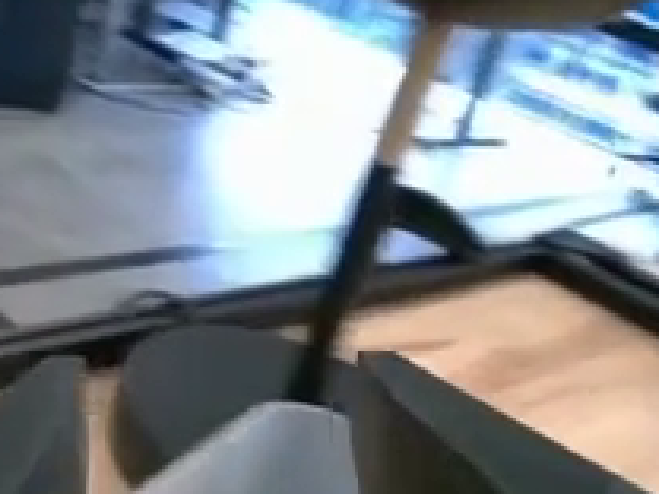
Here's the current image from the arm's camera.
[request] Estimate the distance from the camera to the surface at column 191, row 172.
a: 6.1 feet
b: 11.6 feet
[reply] b
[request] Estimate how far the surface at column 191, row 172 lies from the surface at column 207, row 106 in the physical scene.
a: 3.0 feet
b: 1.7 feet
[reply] a
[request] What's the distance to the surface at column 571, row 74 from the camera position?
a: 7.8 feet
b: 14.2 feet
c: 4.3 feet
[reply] b
